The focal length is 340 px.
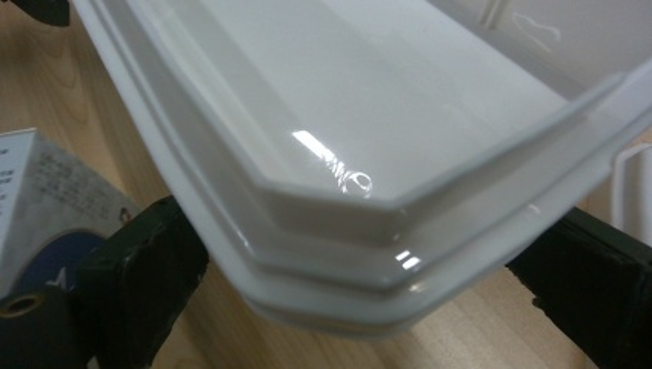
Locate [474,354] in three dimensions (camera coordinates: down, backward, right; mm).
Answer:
(78, -151, 68)

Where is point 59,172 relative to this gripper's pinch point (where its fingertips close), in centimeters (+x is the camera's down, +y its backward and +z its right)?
(-1.0, -0.2, -10.0)

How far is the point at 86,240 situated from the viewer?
0.380ft

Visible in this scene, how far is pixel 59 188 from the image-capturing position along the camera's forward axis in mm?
113

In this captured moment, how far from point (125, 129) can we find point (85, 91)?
5.5 centimetres

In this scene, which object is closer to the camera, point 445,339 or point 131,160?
point 445,339

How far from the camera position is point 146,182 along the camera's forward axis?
8.02 inches

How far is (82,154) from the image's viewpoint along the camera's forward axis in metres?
0.216

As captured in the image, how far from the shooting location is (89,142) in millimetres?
221

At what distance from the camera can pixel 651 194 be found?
16.1cm

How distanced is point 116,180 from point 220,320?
0.113 metres

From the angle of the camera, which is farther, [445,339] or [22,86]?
[22,86]

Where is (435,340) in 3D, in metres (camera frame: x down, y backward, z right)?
(0.073, -0.155, 0.051)

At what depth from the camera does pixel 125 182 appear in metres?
0.204

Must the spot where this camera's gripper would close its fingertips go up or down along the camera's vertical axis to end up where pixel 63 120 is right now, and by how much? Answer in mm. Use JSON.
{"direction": "up", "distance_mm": 51}

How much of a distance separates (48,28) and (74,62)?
55mm

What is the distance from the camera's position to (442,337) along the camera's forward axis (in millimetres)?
155

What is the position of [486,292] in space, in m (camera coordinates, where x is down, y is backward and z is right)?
(0.054, -0.164, 0.079)

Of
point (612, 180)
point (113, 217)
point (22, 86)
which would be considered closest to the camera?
point (113, 217)

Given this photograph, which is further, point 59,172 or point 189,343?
point 189,343

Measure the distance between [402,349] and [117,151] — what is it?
0.207m

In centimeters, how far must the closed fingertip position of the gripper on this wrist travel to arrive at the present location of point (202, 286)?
10.3

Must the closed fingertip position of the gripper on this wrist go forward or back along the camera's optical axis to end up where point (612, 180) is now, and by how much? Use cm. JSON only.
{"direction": "forward", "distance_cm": 6.8}

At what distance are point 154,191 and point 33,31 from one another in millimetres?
210

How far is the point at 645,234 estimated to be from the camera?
0.514ft

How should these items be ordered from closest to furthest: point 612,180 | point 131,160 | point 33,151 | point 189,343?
1. point 33,151
2. point 189,343
3. point 612,180
4. point 131,160

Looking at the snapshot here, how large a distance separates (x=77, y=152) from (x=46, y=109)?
0.174 feet
